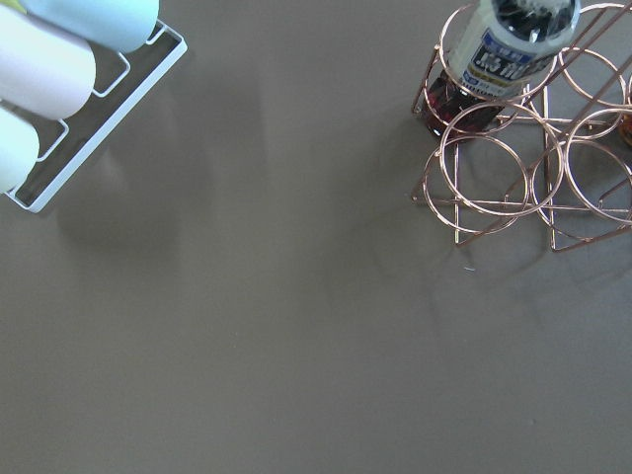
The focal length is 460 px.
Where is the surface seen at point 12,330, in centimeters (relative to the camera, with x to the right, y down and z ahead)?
(-27.6, 8.2, 41.6)

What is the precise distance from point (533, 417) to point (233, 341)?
0.882 feet

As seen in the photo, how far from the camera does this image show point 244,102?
0.456m

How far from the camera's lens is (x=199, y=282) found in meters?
0.422

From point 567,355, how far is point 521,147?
19.7cm

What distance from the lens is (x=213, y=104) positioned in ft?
1.496

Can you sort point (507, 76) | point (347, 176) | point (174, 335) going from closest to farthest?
point (507, 76), point (174, 335), point (347, 176)

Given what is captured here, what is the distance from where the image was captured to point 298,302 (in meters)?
0.417

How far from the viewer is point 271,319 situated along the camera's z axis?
16.31 inches

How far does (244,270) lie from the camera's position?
42.3cm

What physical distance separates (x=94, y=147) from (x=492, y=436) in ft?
1.482

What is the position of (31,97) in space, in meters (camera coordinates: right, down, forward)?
(-0.211, -0.105, 0.338)

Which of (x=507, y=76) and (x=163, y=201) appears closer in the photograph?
(x=507, y=76)

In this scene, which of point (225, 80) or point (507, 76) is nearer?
point (507, 76)

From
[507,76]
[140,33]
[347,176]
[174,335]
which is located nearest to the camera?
[507,76]

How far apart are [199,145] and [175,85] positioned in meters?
0.070

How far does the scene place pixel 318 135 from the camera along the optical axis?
0.448 meters

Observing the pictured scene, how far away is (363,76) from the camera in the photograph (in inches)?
18.09

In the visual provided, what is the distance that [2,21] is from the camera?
0.307 m

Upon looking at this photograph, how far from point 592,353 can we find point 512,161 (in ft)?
0.616

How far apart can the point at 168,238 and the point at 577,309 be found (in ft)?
1.243

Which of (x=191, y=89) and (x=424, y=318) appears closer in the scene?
(x=424, y=318)

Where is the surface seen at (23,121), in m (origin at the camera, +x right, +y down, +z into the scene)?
(-0.226, -0.091, 0.352)
